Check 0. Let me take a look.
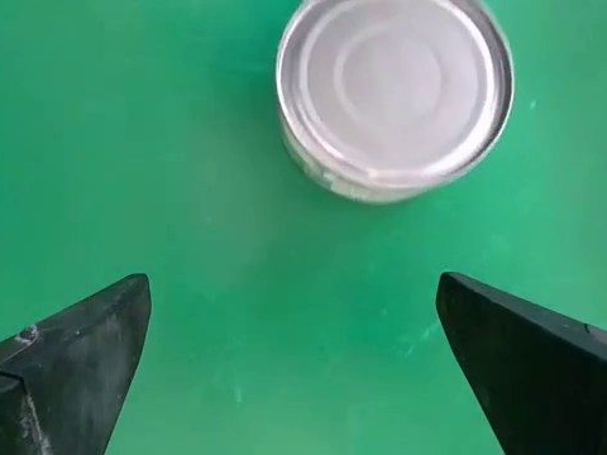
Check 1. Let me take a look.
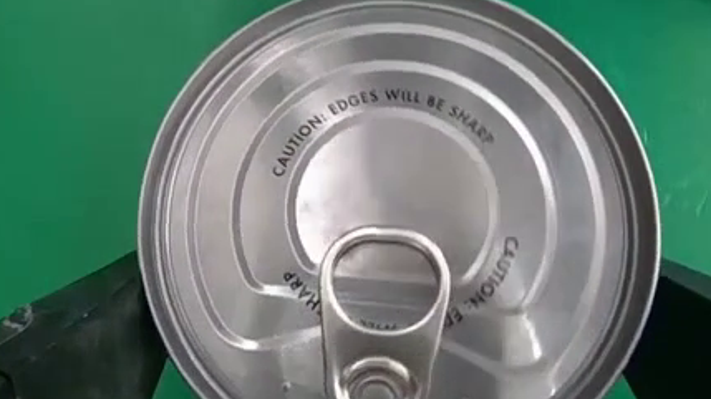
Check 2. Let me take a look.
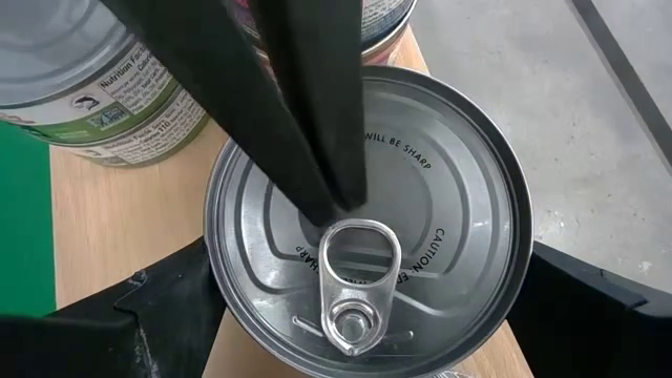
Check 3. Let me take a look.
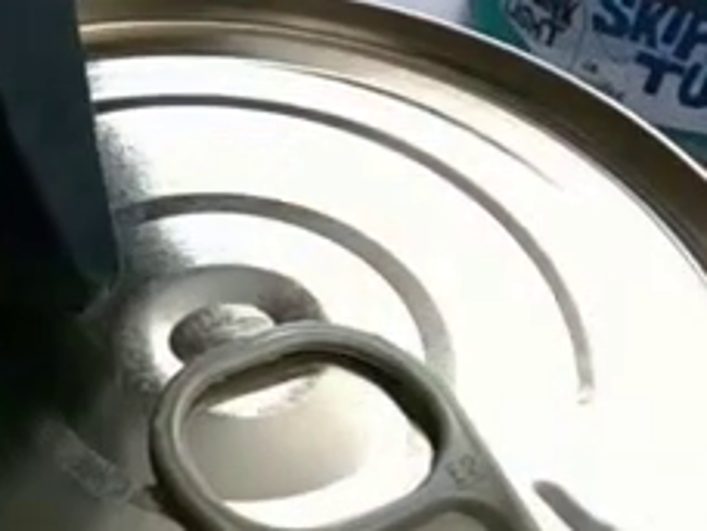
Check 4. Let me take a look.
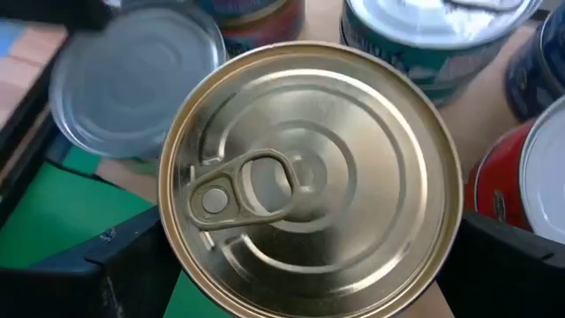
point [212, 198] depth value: 3.3 inches.
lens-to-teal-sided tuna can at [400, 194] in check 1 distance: 3.7 inches.
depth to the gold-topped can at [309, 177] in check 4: 3.4 inches.
